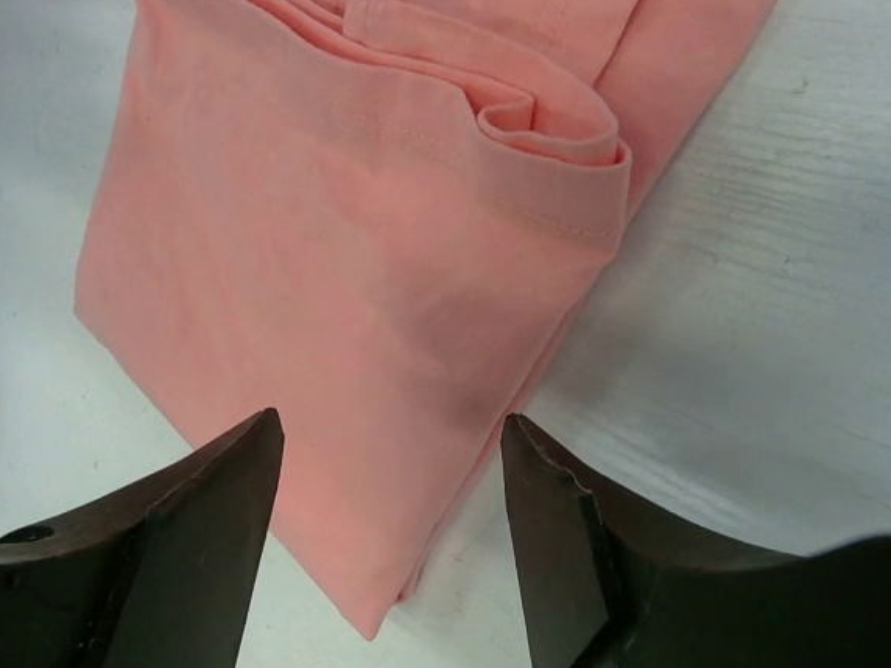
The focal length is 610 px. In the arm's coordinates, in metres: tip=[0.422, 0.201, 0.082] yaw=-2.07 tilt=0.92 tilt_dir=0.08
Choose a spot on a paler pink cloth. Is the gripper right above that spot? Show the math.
Paler pink cloth: at (373, 182)
Going straight down, the gripper lands at: (487, 394)
Offset right in the picture ≈ -0.044 m
Offset up in the picture ≈ 0.066 m
Picture right, in the arm's axes = (cos(yaw), sin(yaw)) = (cos(-2.07), sin(-2.07)) = (-0.479, -0.878)
Picture up, in the arm's axes = (-sin(yaw), cos(yaw)) = (0.878, -0.479)
Move = offset right * picture right + offset up * picture up = -0.044 * (-0.479, -0.878) + 0.066 * (0.878, -0.479) = (0.079, 0.007) m
New position = tip + move = (0.422, 0.201) + (0.079, 0.007) = (0.501, 0.208) m
Distance to move = sqrt(0.079^2 + 0.007^2) = 0.079 m
Lined up (within 0.02 m)? 0.079 >= 0.02, so no
